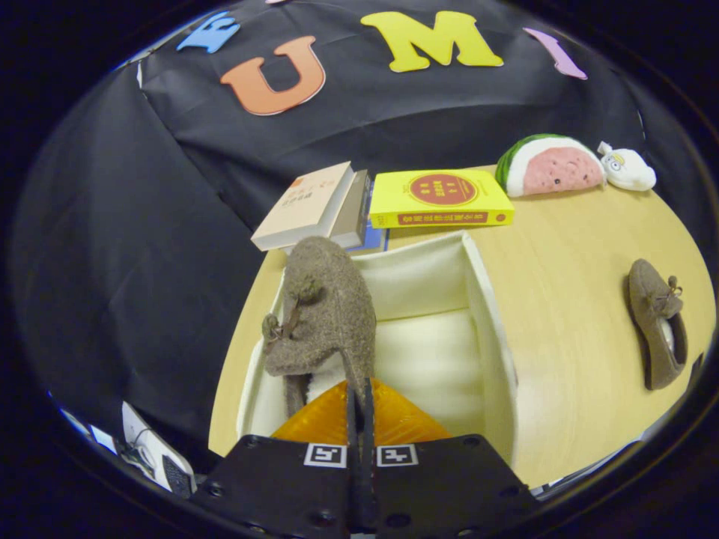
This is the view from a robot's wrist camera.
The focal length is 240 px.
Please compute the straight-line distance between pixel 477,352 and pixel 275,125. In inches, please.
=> 32.7 inches
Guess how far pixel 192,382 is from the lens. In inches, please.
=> 24.2 inches
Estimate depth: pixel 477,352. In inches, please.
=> 9.2 inches
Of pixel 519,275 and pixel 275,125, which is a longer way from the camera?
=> pixel 275,125
